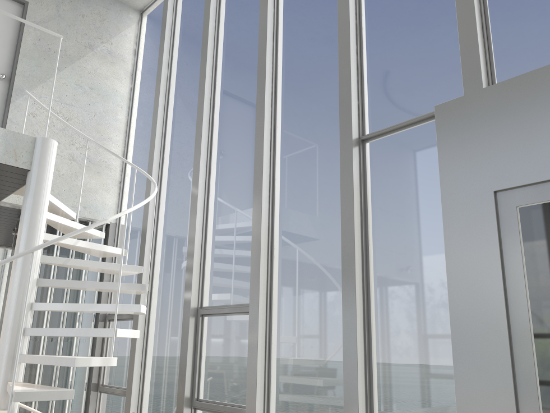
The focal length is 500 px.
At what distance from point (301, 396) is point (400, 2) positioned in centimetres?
282

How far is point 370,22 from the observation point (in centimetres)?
366

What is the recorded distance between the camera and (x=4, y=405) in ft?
12.2

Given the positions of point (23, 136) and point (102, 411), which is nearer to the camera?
point (23, 136)

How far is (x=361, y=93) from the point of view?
3.57 metres

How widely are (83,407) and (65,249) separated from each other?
5.73 feet

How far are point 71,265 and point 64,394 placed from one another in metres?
1.39

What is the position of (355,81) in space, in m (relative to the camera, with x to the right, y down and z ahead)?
(0.57, -0.89, 3.56)

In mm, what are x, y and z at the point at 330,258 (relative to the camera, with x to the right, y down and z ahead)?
(388, 366, 3473)

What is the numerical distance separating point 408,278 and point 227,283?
1.78 metres

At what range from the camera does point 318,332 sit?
11.2ft

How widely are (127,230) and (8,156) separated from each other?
1919 mm

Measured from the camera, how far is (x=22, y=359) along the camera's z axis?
3.77m

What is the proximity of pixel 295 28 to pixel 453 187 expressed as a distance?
2249mm

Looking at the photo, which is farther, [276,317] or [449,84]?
[276,317]

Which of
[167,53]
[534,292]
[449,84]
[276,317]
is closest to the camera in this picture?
[534,292]

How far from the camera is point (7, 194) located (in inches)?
194

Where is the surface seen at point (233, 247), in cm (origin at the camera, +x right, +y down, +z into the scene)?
(-36, 36, 430)

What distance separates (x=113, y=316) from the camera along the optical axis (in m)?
5.59

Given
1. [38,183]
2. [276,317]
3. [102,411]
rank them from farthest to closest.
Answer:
[102,411] → [38,183] → [276,317]

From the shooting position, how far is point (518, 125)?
257 cm

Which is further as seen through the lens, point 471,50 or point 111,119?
point 111,119

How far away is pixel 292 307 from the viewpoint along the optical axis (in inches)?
143
